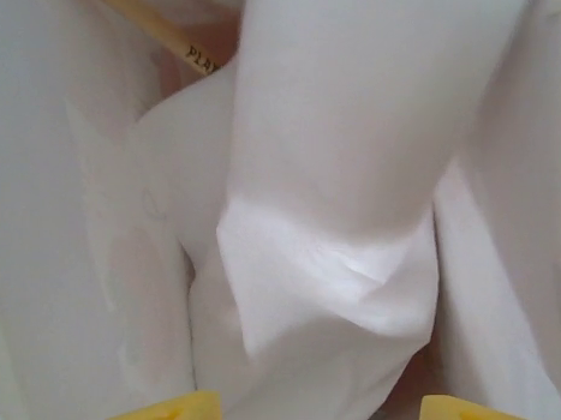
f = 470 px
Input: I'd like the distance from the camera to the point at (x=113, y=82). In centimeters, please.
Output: approx. 17.1 cm
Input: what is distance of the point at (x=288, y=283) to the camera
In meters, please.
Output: approx. 0.159 m
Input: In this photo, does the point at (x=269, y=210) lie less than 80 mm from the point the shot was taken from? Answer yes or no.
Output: no
